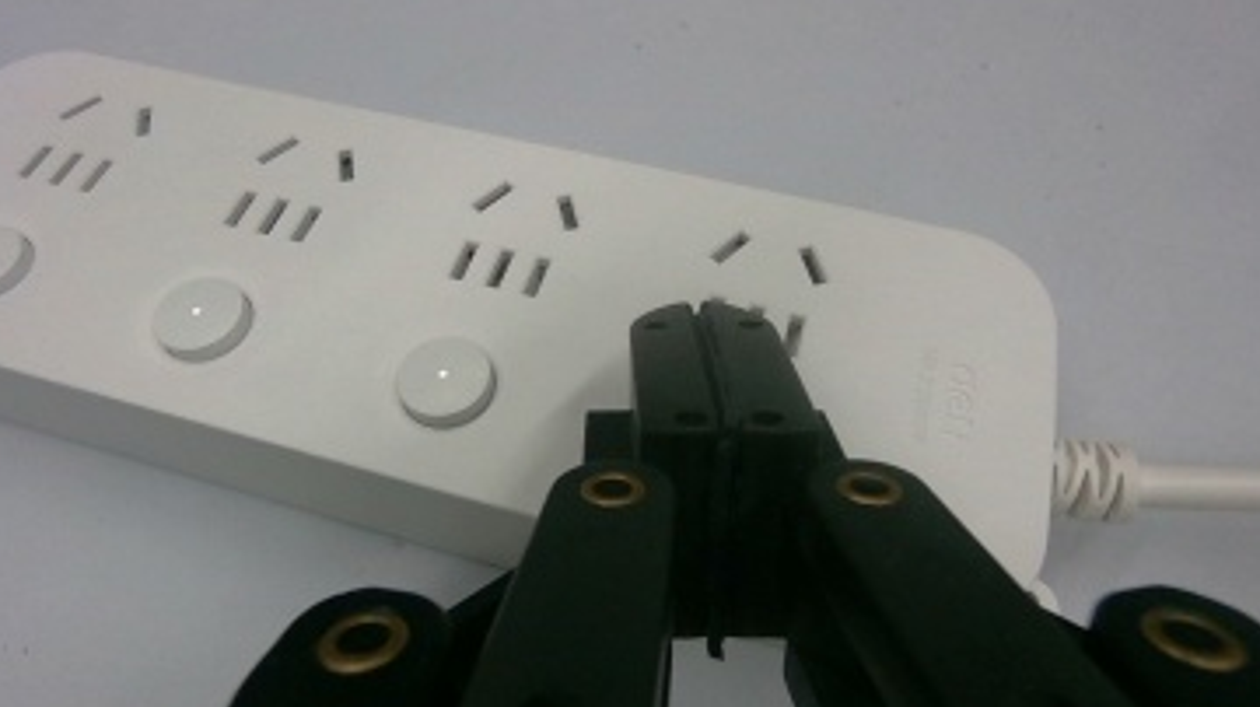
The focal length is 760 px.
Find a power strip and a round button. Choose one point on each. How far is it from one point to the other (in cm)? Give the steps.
Power strip: pixel (302, 295), depth ≈ 12.4 cm
Round button: pixel (446, 376), depth ≈ 11.4 cm
Offset across the image ≈ 2.9 cm
Depth offset = 12.4 - 11.4 = 1.0 cm
Distance = √(offset across the image² + depth offset²) = √(2.9² + 1.0²) = 3.1 cm
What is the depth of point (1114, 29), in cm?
19.5
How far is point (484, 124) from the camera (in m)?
0.18
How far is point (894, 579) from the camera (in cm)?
6.4
